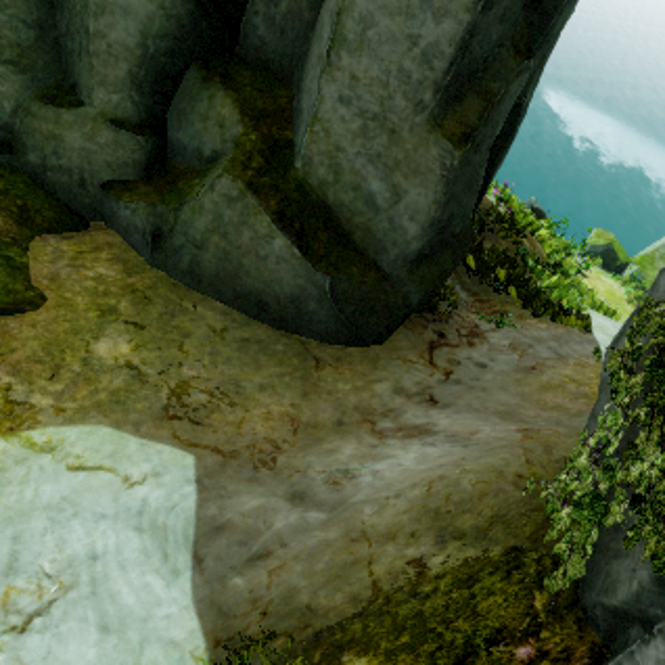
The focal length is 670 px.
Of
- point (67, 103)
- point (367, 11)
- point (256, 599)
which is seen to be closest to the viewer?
point (256, 599)

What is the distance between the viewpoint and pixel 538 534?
530 centimetres

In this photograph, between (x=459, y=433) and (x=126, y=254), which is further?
(x=126, y=254)

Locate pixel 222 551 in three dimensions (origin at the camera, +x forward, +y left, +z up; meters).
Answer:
(6.85, 1.11, -2.26)

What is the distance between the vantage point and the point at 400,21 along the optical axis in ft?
28.0

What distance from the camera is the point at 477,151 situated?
9.34 metres

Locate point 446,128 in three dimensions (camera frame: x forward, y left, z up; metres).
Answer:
(8.97, -1.54, 2.69)

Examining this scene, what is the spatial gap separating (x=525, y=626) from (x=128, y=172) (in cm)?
895

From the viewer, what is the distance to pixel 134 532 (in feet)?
22.7

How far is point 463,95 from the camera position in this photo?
29.5 feet

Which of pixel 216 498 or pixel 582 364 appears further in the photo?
pixel 582 364

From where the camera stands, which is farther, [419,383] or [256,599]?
[419,383]

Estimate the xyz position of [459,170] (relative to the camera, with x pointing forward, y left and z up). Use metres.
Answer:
(9.13, -1.75, 2.18)

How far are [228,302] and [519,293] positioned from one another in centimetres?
536

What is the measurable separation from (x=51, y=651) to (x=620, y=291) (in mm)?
20584

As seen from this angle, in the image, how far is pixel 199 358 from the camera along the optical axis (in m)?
9.03

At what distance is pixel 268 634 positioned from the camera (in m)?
6.08

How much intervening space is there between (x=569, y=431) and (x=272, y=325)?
15.4 feet

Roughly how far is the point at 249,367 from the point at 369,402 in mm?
1692

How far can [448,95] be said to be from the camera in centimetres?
888

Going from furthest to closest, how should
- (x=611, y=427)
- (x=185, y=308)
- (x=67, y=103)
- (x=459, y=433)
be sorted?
(x=67, y=103) > (x=185, y=308) > (x=459, y=433) > (x=611, y=427)

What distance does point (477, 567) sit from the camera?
5336 mm

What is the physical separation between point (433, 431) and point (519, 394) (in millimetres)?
1640
